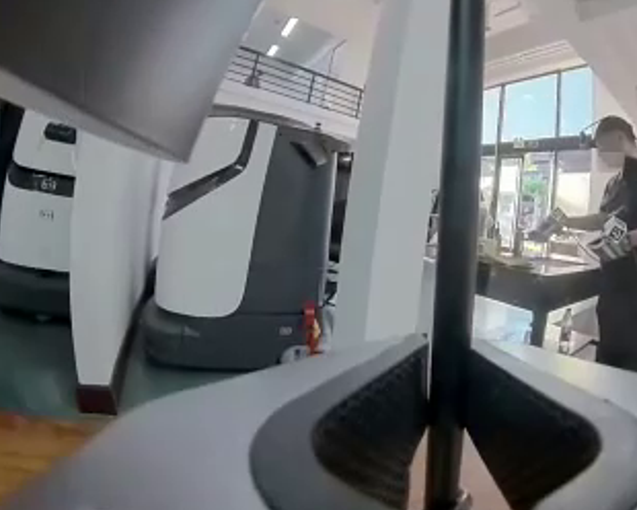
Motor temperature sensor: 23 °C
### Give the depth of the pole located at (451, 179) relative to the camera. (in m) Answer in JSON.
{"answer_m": 0.09}

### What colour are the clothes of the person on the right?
The person's clothes are dark, close to black.

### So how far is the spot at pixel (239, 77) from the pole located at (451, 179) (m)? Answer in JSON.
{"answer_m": 7.04}

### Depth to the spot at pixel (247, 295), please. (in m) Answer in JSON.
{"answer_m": 1.31}

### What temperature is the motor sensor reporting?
23 °C

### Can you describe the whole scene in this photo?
The view shows a bright indoor space with large rounded machines on the left, white pillars or partitions, and a railing along an upper level. On the right, a person in dark clothes stands at a table in front of tall windows. A dark upright pole and a pale body with dark recessed panels fill the foreground.

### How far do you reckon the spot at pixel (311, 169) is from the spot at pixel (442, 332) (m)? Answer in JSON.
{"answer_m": 1.24}

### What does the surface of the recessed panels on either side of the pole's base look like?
The recessed panels have a dark, finely textured surface that looks like mesh.

